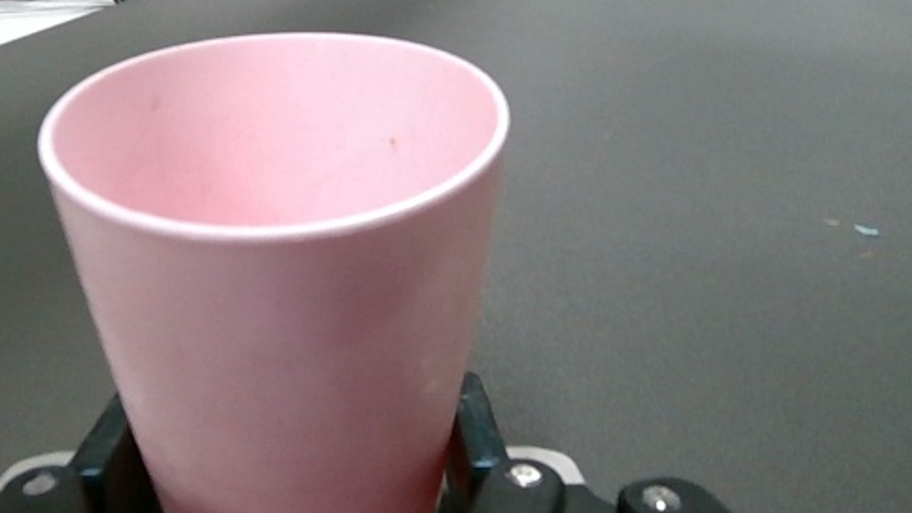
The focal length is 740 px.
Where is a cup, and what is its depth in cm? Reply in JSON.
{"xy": [277, 199], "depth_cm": 15.0}
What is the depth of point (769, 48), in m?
0.469
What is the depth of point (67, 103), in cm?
11.3
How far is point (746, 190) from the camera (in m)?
0.283
